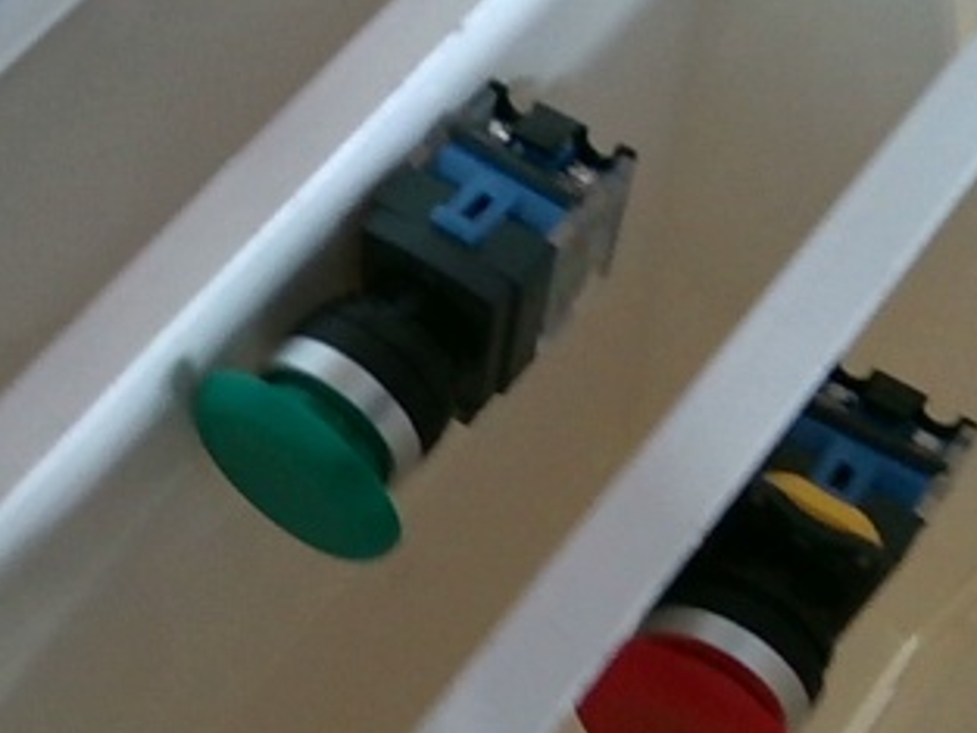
What length does the green-capped button have?
[A] 2 cm
[B] 6 cm
[C] 1 cm
[D] 4 cm

D

What's the camera depth reading for the green-capped button?
[A] 29 cm
[B] 17 cm

B

